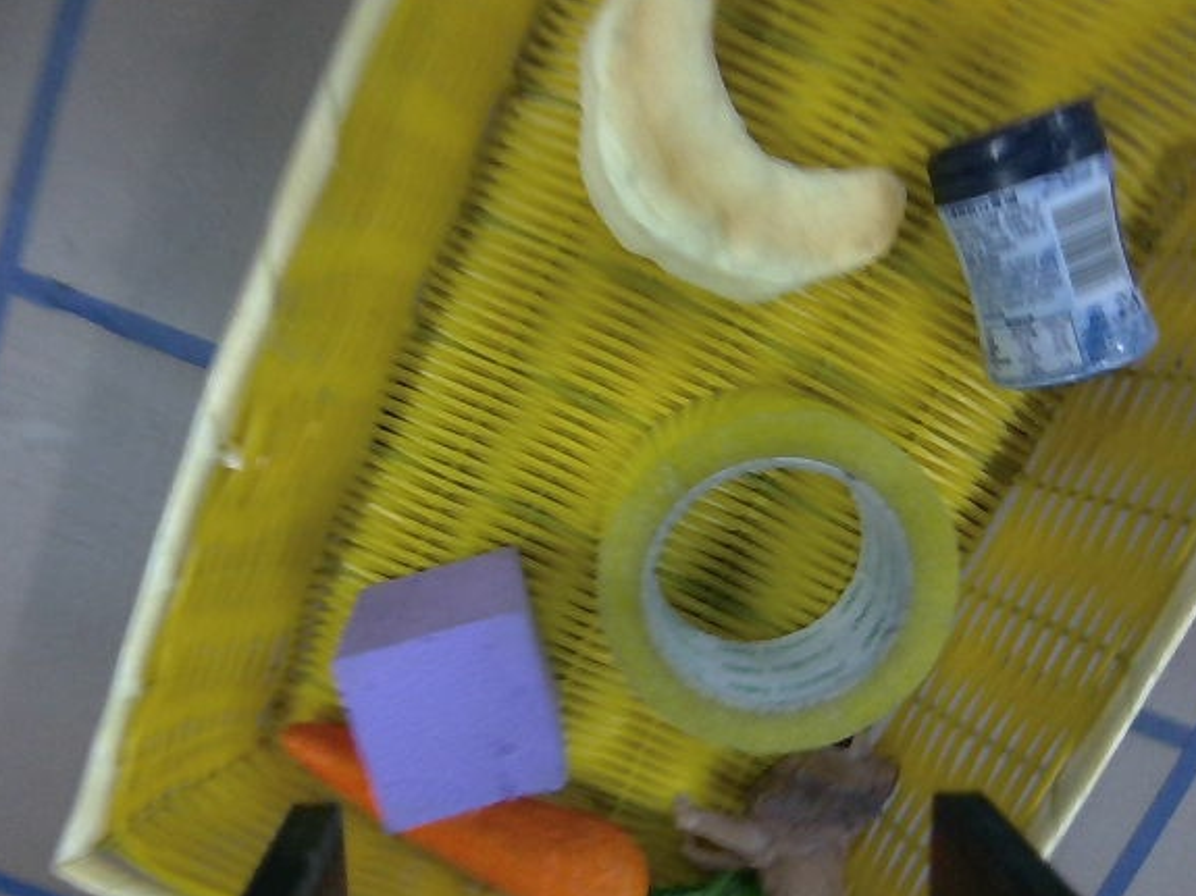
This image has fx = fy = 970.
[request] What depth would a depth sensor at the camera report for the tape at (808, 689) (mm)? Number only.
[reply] 312
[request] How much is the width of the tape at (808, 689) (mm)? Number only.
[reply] 111
